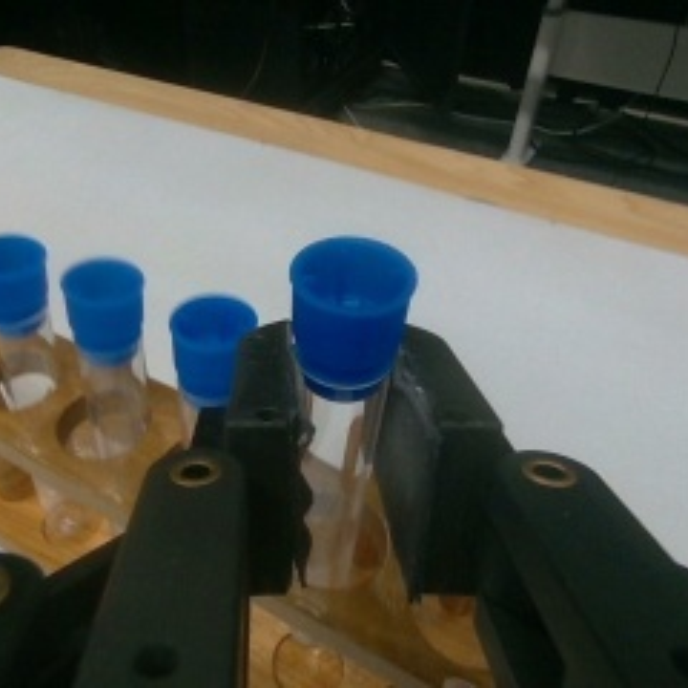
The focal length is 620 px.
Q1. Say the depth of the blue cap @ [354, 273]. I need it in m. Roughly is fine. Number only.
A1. 0.08

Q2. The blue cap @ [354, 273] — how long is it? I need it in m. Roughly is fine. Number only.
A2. 0.02

